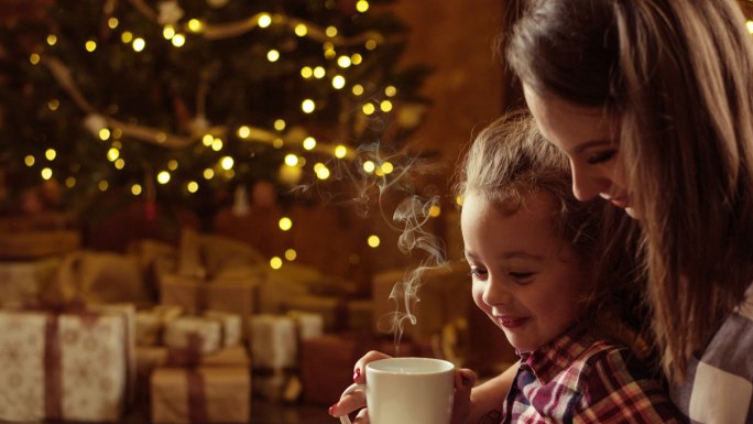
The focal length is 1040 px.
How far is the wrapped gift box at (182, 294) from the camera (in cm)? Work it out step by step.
Endpoints: (159, 293), (204, 293)
True span ≈ 12.5 cm
Apparent span = 204 - 159 = 45 px
Depth = focal length × true span / apparent span = 1040 × 12.5 / 45 = 288.9 cm
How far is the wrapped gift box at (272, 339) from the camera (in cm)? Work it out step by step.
Endpoints: (273, 314), (273, 371)
True span ≈ 15.3 cm
Apparent span = 371 - 314 = 57 px
Depth = focal length × true span / apparent span = 1040 × 15.3 / 57 = 279.2 cm
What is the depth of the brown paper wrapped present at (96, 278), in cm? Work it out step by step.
Endpoints: (55, 277), (145, 278)
True span ≈ 25.8 cm
Apparent span = √((145 - 55)² + (278 - 277)²) = 90 px
Depth = focal length × true span / apparent span = 1040 × 25.8 / 90 = 298.1 cm
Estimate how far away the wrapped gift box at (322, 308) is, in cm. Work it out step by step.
Endpoints: (286, 306), (347, 313)
True span ≈ 17.6 cm
Apparent span = √((347 - 286)² + (313 - 306)²) = 61 px
Depth = focal length × true span / apparent span = 1040 × 17.6 / 61 = 300.1 cm
